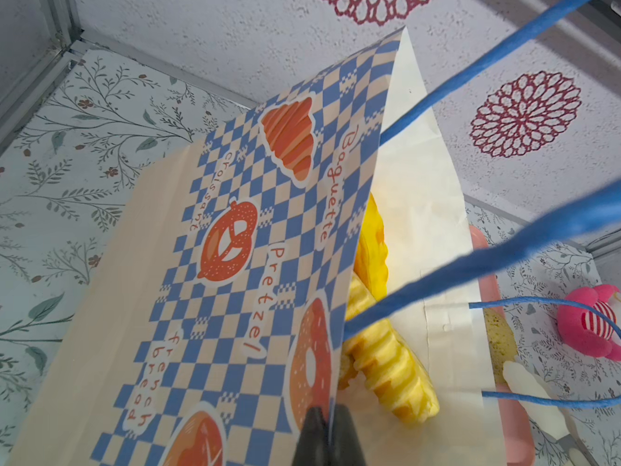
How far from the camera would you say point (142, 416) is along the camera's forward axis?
0.165 metres

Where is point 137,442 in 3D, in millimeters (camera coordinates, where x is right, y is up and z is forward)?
(-84, -97, 157)

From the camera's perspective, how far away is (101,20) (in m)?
0.518

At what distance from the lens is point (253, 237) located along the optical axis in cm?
17.8

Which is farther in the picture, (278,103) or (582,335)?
(582,335)

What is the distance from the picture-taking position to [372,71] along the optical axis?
153mm

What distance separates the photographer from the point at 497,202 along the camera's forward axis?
0.704 metres

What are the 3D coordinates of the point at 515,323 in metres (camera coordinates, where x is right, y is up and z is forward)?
(0.378, -0.156, 0.548)

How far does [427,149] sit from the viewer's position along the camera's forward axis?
0.797 feet

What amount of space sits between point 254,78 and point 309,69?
97 millimetres

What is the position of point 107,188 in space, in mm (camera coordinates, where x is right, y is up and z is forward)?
(-247, 50, 407)

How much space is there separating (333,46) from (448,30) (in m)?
0.170

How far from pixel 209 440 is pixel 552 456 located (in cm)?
57.7

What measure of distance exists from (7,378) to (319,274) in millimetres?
344

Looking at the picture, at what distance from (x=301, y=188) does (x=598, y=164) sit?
2.389 feet

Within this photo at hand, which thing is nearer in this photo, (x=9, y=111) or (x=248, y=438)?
(x=248, y=438)

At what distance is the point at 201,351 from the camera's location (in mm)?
161

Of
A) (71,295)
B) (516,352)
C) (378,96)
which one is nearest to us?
(378,96)

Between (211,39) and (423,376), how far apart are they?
21.08 inches

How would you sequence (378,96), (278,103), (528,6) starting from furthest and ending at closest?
(528,6)
(278,103)
(378,96)

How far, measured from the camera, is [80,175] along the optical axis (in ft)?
1.325

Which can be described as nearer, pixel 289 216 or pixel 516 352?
pixel 289 216

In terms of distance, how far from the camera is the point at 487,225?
0.645m
